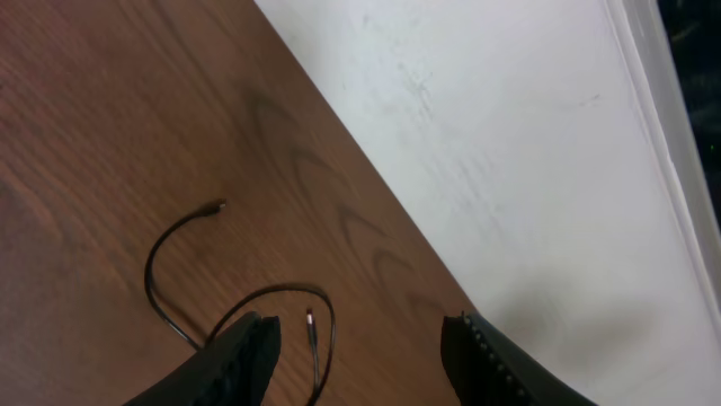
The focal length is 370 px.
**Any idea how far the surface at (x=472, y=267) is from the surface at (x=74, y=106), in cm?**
60.0 cm

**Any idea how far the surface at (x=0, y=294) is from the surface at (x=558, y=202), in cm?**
57.6 cm

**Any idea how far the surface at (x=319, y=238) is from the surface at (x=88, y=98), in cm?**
29.5 cm

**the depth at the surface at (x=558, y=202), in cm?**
47.3 cm

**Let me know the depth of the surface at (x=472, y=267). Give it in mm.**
657 mm

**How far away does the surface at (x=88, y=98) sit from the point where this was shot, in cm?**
34.4 cm

